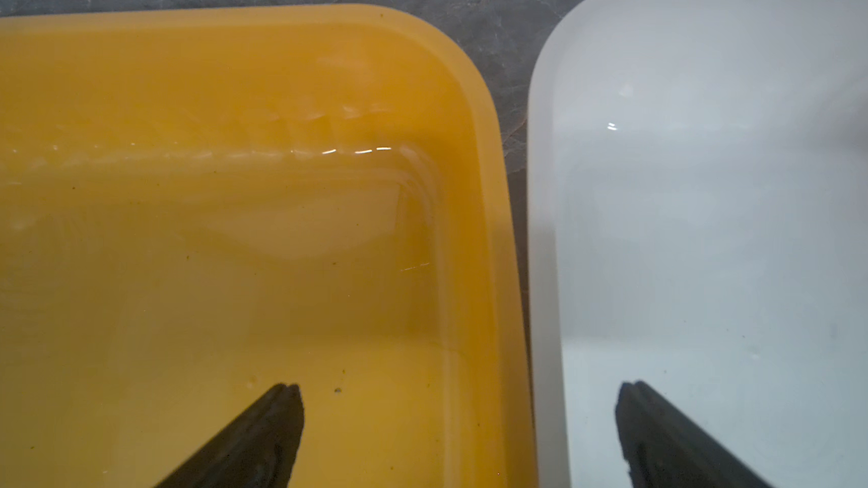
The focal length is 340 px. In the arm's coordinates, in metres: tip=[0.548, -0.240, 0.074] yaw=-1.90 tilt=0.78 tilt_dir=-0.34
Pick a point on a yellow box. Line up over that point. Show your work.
Yellow box: pixel (184, 266)
Spot straight below the gripper: (455, 368)
Offset right in the image ≈ -0.132 m
Offset up in the image ≈ 0.043 m
Image right, in the arm's axes = (cos(yaw), sin(yaw)) = (cos(-1.90), sin(-1.90)) = (-0.323, -0.946)
Image up, in the arm's axes = (-sin(yaw), cos(yaw)) = (0.946, -0.323)
Move = offset right × image right + offset up × image up = -0.132 × (-0.323, -0.946) + 0.043 × (0.946, -0.323) = (0.083, 0.111) m
Target = tip + move = (0.548, -0.240) + (0.083, 0.111) = (0.631, -0.129) m
Distance to move = √(0.083² + 0.111²) = 0.139 m
Already lined up (within 0.02 m)? 0.139 ≥ 0.02, so no
